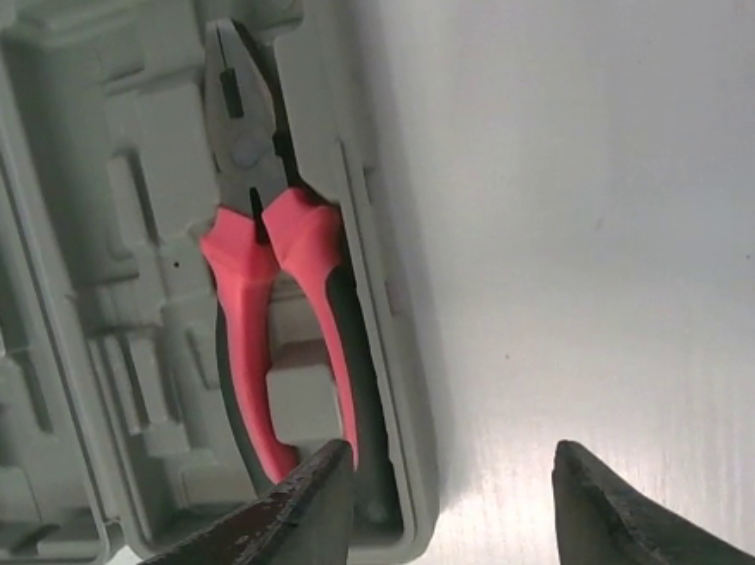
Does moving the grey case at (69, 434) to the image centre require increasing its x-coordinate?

Yes.

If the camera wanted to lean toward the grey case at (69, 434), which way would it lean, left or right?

Left.

